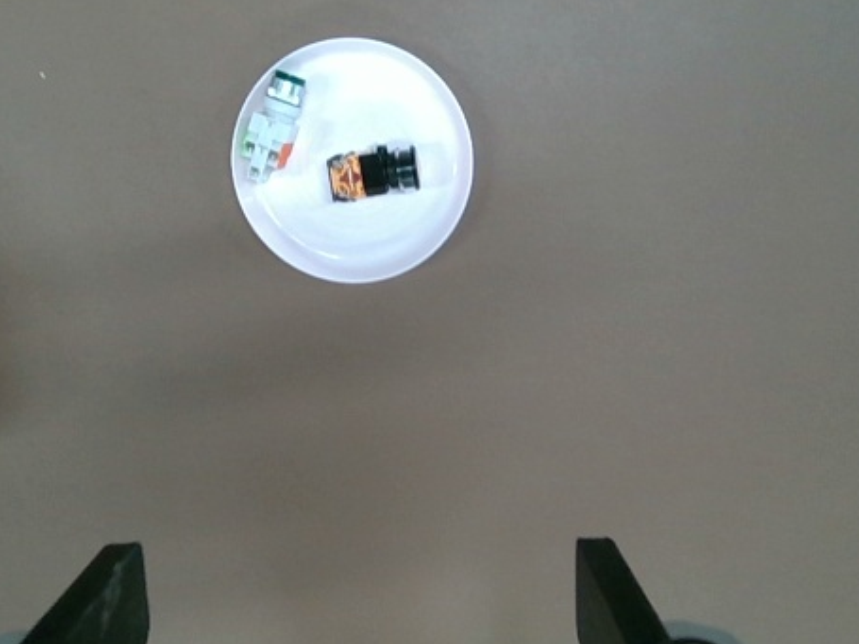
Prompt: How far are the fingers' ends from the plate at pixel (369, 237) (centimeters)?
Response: ~43.1 cm

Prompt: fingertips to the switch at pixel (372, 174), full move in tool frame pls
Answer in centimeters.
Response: 1.2 cm to the left, 9.9 cm up and 39.5 cm forward

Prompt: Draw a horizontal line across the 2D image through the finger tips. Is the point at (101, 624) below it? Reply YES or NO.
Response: YES

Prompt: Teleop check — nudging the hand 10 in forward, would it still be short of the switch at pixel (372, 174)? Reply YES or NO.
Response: YES

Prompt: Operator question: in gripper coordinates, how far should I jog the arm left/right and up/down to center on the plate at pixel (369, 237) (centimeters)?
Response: 1.7 cm to the left and 5.1 cm up

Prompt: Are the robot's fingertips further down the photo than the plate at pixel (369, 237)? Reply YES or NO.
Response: YES

